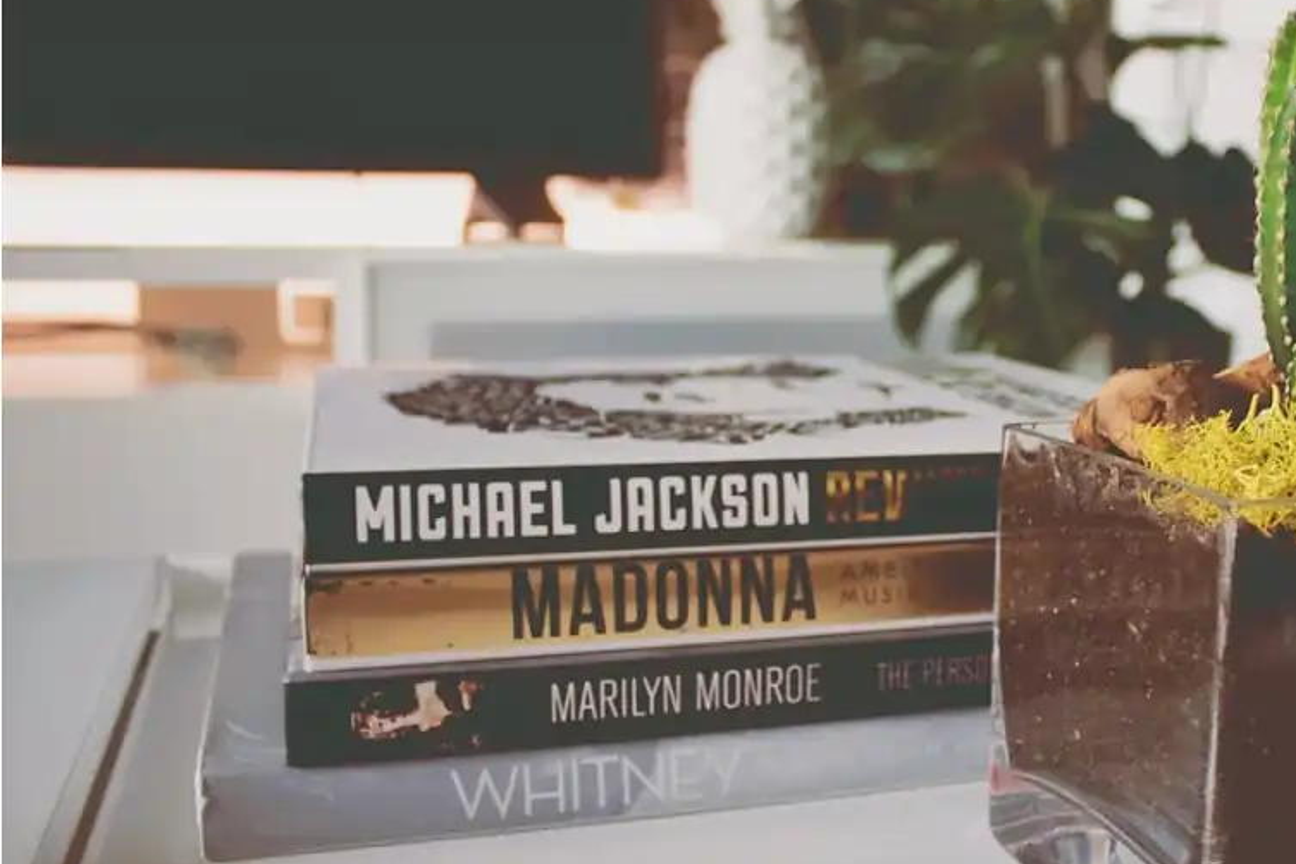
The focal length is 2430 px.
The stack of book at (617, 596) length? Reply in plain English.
My estimate is 10.2 in.
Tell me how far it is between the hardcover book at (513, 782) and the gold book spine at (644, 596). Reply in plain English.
It's about 2.5 in.
